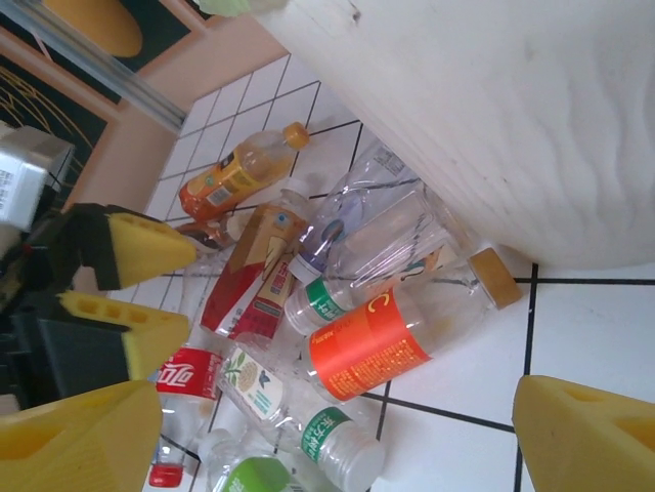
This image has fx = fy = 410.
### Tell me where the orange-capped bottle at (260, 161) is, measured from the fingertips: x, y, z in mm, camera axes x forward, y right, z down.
(411, -85, -145)

